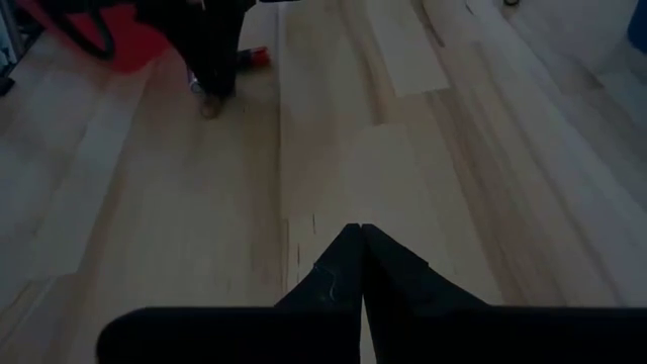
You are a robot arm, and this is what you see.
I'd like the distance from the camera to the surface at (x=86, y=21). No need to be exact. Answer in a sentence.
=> Looking through the camera, the surface at (x=86, y=21) is about 30 centimeters away.
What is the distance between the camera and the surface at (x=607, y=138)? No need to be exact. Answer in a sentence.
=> From the viewpoint of this photo, the surface at (x=607, y=138) is 20 centimeters away.
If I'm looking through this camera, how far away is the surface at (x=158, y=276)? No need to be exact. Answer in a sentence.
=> In camera coordinates, the surface at (x=158, y=276) has a depth of 20 centimeters.
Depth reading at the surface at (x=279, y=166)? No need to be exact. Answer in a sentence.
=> The distance between the lens and the surface at (x=279, y=166) is 23 centimeters.
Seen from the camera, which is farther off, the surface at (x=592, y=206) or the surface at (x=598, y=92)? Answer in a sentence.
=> Between the surface at (x=592, y=206) and the surface at (x=598, y=92), the object deeper in the scene is the surface at (x=598, y=92).
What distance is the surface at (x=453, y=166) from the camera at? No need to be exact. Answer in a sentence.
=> The z-distance from the camera to the surface at (x=453, y=166) is 21 centimeters.
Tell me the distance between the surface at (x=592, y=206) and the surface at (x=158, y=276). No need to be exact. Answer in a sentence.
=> Between the surface at (x=592, y=206) and the surface at (x=158, y=276), the distance is 25 centimeters.
